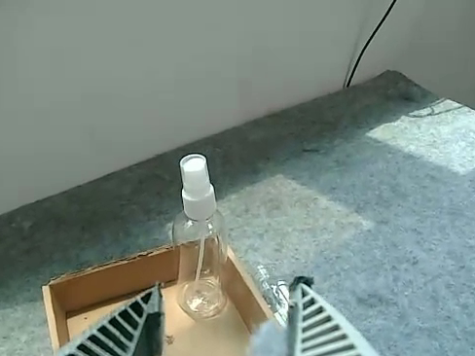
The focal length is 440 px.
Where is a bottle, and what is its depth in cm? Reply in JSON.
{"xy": [199, 232], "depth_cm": 31.5}
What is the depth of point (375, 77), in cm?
67.0
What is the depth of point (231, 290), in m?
0.368
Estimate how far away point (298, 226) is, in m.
0.441
